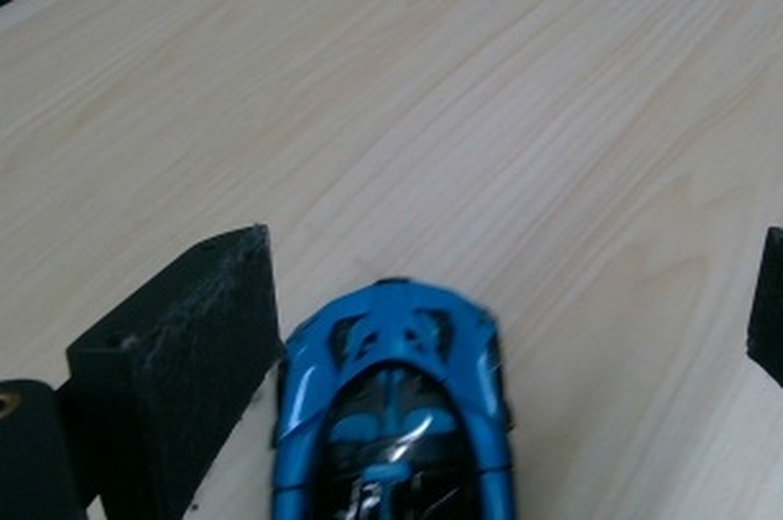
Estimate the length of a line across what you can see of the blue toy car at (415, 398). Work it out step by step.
Actual size ≈ 6.2 cm
Edges: (281, 398), (503, 398)
Size in pixels = 503 - 281 = 222 px
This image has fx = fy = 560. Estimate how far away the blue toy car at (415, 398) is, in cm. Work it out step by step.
Distance from the camera = focal length · actual size / size in pixels = 560 · 6.2 / 222 = 15.6 cm
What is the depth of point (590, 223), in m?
0.212
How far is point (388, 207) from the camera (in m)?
0.221
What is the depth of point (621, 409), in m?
0.176
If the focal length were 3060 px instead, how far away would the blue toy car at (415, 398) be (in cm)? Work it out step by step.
Distance from the camera = focal length · actual size / size in pixels = 3060 · 6.2 / 222 = 85.5 cm
